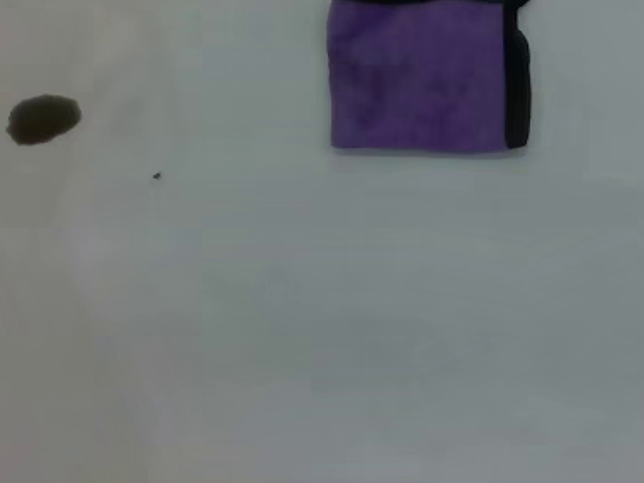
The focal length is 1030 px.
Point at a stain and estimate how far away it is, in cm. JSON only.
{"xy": [43, 119], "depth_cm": 60.5}
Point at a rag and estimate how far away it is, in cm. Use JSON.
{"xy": [420, 73], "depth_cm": 60.2}
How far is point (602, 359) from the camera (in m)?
0.509
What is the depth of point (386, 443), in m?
0.493
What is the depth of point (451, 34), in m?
0.612
